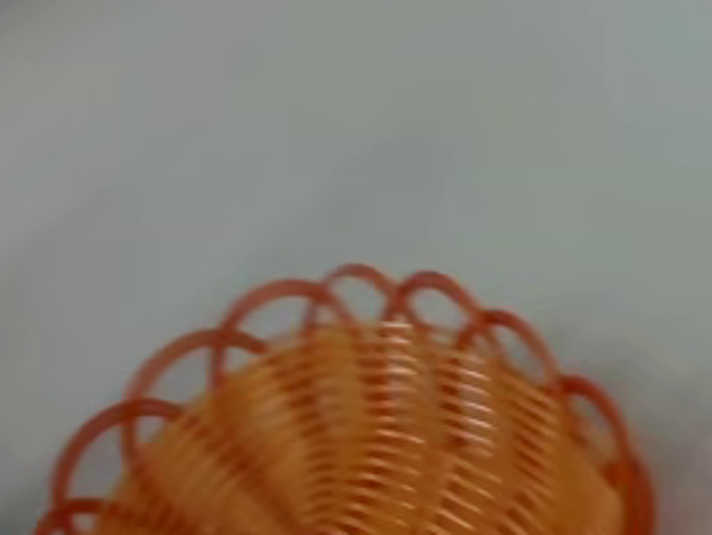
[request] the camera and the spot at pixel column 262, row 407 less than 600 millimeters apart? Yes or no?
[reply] yes
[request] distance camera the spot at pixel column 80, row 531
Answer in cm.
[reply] The camera is 40 centimeters from the spot at pixel column 80, row 531.
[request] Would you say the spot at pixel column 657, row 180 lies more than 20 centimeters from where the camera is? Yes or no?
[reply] yes
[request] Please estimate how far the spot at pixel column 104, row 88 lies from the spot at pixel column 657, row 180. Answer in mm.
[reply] Just about 323 millimeters.
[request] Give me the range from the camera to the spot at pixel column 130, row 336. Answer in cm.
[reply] Looks like 52 centimeters.
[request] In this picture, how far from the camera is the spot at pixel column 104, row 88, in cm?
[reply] Close to 68 centimeters.
